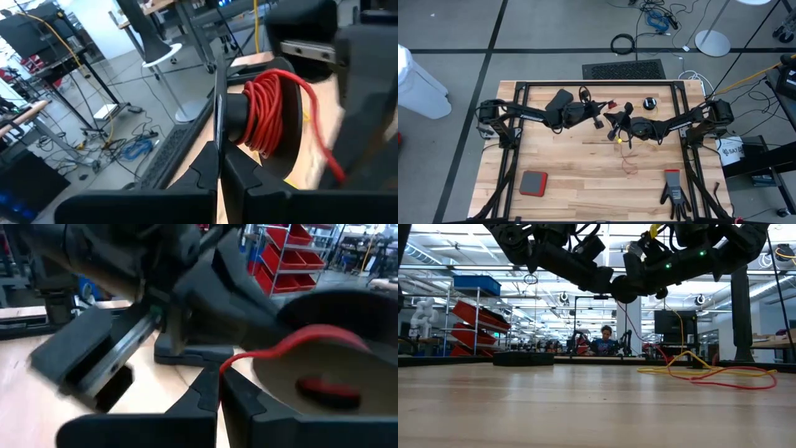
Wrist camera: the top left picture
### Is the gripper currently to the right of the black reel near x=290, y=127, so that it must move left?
no

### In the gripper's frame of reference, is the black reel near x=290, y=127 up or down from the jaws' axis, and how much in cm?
up 1.4 cm

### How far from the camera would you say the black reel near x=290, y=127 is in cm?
approx. 10.1 cm

